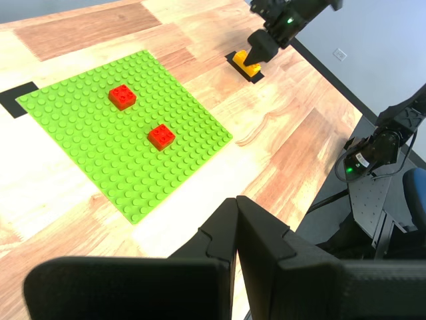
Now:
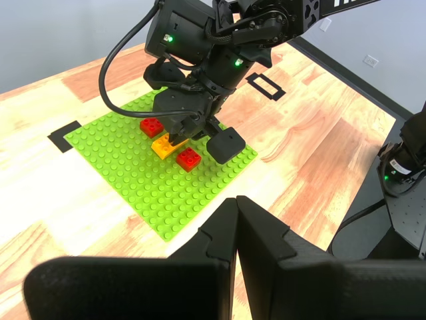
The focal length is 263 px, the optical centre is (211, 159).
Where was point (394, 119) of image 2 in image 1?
[361, 114]
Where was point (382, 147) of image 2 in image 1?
[348, 140]
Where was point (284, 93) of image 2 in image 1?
[262, 76]
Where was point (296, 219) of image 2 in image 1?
[266, 205]
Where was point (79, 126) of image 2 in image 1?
[36, 88]
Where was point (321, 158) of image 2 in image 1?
[293, 146]
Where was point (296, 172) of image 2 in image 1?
[269, 158]
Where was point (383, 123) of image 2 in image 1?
[351, 117]
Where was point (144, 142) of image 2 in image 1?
[112, 114]
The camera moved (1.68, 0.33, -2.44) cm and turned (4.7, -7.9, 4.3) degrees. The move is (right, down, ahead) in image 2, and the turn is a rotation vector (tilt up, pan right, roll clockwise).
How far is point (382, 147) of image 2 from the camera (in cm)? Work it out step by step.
Match in image 1: (348, 140)
Lens distortion: small
With the camera's turn undone = (348, 140) rotated by (-4.7, 7.9, -4.3) degrees = (396, 148)
Shift in x = 396 - 382 = 14 px
Pixels from centre = 396 - 211 = 185 px
Depth = (focal length · move right - pixels from centre · move ahead) / shift = (263 · 1.68 - 185 · (-2.44)) / 14 = (441.84 - (-451.4)) / 14 = 893.24 / 14 = 63.8 cm
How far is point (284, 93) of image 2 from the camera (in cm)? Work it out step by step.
Match in image 1: (262, 76)
Lens distortion: small
With the camera's turn undone = (262, 76) rotated by (-4.7, 7.9, -4.3) degrees = (293, 92)
Shift in x = 293 - 284 = 9 px, too small to triangulate
Depth by eye ≈ 66.9 cm
